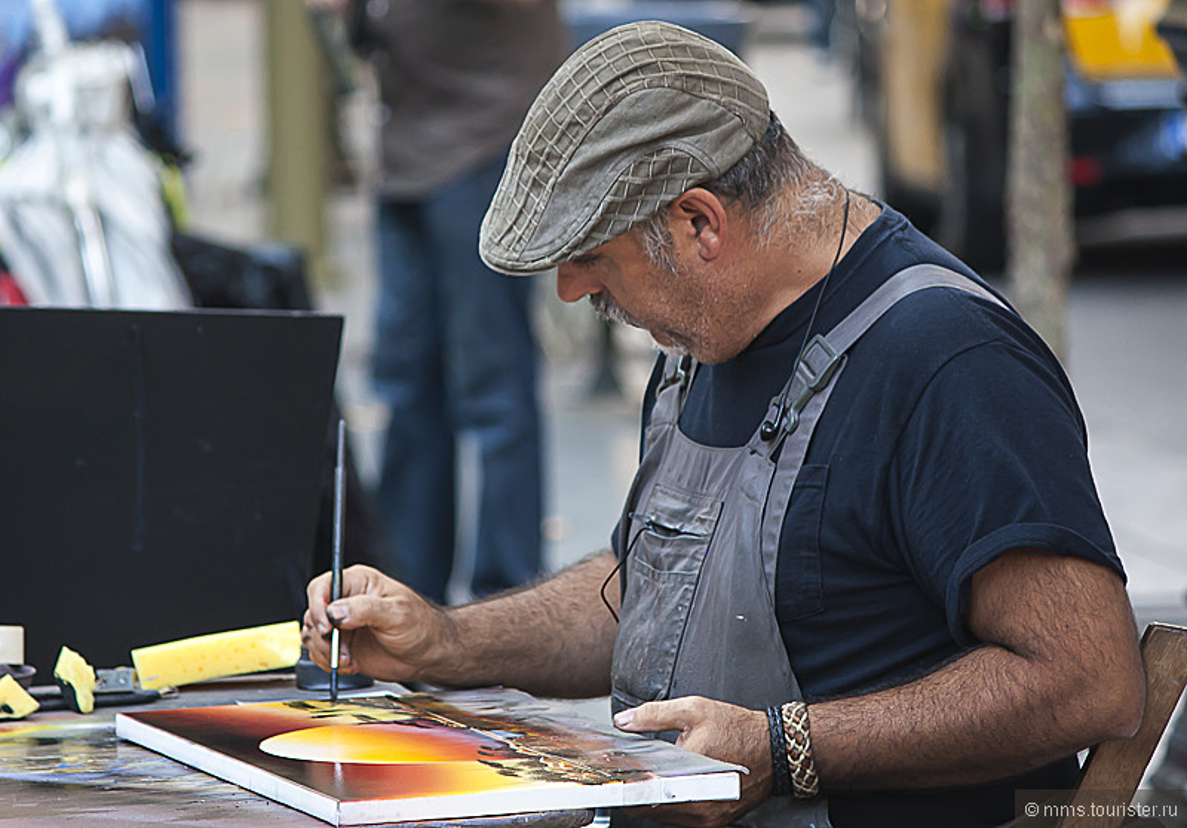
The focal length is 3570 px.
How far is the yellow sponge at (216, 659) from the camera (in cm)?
446.1
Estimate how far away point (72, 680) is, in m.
4.250
